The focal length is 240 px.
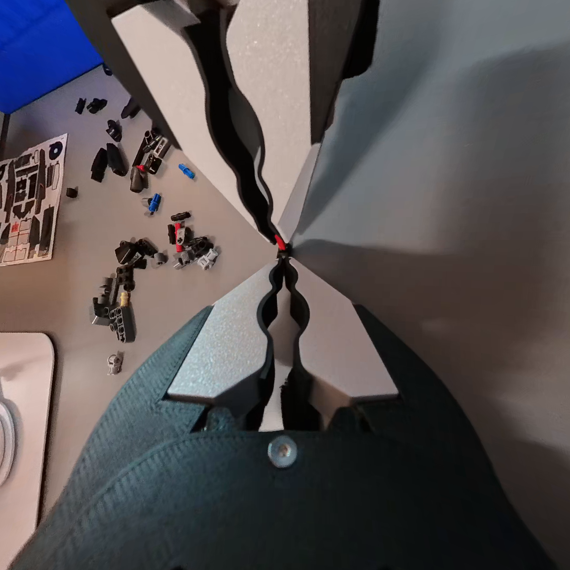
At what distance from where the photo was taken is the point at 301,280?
11.0 centimetres

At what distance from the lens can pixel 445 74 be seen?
0.442 ft

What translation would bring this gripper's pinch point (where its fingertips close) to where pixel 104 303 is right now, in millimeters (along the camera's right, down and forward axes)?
(-161, 32, 62)

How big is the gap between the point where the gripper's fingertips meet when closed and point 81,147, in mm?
287

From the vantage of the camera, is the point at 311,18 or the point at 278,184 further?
the point at 278,184

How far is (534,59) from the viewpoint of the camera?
120 millimetres

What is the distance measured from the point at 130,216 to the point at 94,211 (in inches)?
2.15

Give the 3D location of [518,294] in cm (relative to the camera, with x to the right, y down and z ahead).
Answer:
(10.9, 0.4, 11.2)

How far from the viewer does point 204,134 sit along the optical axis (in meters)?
0.10

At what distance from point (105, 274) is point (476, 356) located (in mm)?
286

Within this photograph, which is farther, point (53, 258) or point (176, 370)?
point (53, 258)

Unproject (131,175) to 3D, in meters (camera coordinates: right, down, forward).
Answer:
(-0.138, -0.098, 0.214)

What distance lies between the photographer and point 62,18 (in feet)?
0.72

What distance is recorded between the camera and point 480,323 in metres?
0.12

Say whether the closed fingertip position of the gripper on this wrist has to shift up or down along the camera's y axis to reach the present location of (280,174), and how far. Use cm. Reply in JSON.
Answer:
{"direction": "up", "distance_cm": 3.0}

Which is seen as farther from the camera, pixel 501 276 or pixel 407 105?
pixel 407 105

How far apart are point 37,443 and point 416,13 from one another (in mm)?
449

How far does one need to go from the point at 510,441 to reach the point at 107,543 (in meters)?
0.15

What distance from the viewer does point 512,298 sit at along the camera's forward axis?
112 mm

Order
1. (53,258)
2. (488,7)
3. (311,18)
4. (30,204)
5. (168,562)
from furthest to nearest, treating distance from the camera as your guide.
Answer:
(30,204) → (53,258) → (488,7) → (311,18) → (168,562)

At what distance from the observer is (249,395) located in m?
0.07

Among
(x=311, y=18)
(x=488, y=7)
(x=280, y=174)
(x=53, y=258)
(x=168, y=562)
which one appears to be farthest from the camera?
(x=53, y=258)

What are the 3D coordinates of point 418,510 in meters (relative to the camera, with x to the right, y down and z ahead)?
(0.023, 0.039, 0.042)

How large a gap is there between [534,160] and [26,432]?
0.44 m

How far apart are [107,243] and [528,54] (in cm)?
32.1

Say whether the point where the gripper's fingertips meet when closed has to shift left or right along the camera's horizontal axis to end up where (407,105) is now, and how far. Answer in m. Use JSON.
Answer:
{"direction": "right", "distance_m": 0.072}

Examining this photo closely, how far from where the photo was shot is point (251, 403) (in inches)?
2.84
